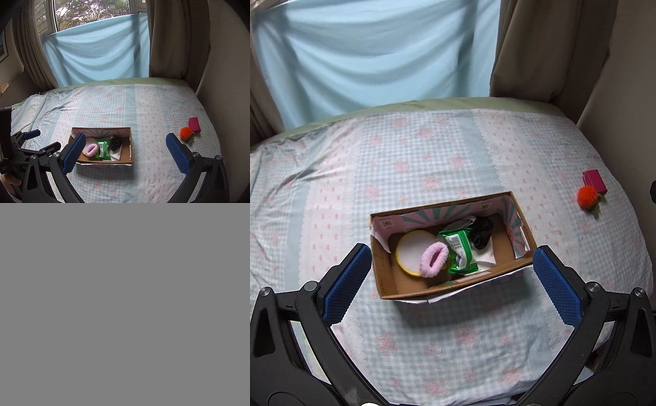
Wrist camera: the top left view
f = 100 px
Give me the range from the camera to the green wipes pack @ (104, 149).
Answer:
Around 16.4 inches.
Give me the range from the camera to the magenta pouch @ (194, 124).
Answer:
Around 17.8 inches.
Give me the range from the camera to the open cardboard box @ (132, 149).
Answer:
Around 14.5 inches.
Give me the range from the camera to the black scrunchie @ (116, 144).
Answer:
Around 17.5 inches.
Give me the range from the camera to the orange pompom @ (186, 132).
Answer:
Around 16.7 inches.
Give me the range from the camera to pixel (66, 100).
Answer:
Around 30.0 inches.
